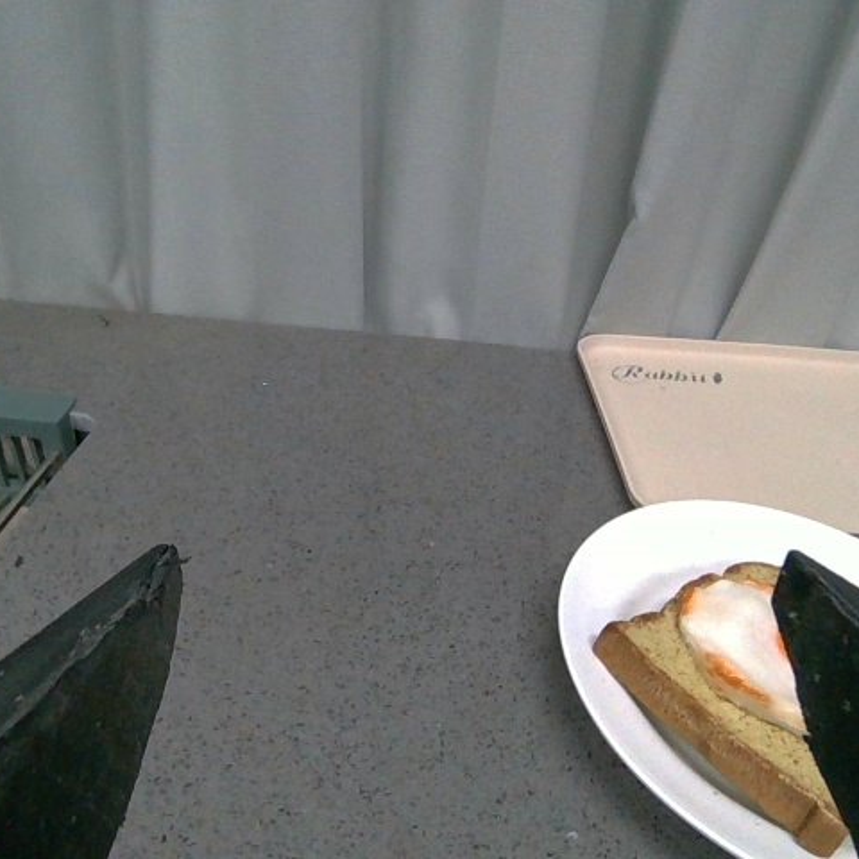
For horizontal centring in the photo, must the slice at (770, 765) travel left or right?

left

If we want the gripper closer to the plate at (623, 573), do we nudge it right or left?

right

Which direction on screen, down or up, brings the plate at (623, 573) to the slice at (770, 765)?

down

